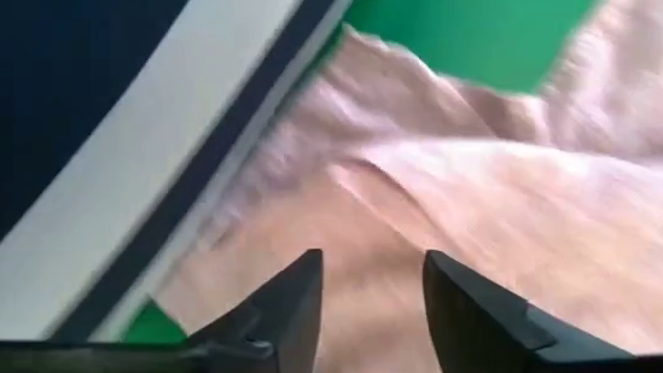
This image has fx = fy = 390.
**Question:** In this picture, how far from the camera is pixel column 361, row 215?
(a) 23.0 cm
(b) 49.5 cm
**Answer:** (a)

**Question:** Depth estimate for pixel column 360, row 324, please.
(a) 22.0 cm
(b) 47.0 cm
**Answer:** (a)

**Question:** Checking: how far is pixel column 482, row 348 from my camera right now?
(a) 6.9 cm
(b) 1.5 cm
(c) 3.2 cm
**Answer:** (a)

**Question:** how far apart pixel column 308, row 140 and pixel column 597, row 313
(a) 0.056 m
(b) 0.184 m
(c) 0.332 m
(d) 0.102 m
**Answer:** (b)

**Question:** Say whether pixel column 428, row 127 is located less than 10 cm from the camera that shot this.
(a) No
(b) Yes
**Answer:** (a)

